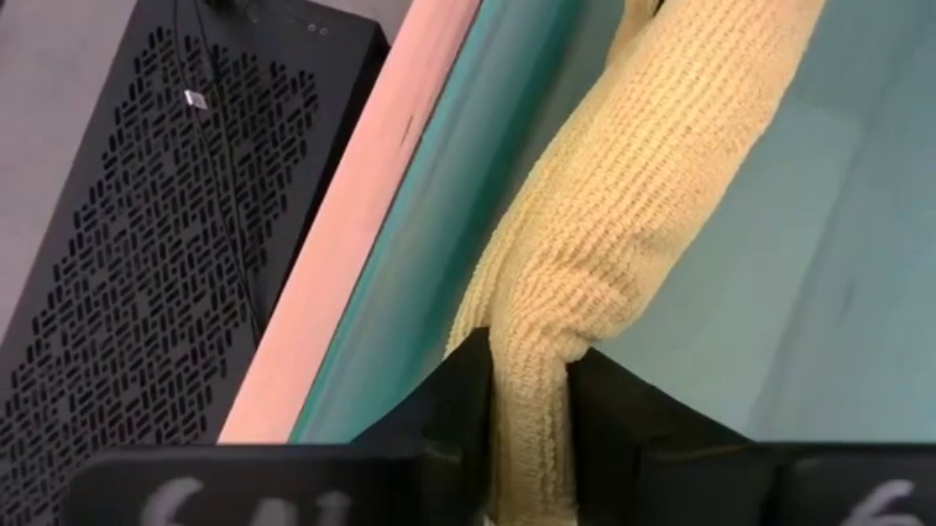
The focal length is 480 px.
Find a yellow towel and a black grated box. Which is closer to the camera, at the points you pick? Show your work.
Yellow towel: at (622, 190), depth ≈ 8.6 cm
Black grated box: at (196, 184), depth ≈ 39.5 cm
Compare the depths: 8.6 < 39.5
Closer to the camera: yellow towel
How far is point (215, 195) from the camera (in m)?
0.39
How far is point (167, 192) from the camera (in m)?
0.40
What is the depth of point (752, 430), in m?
0.13
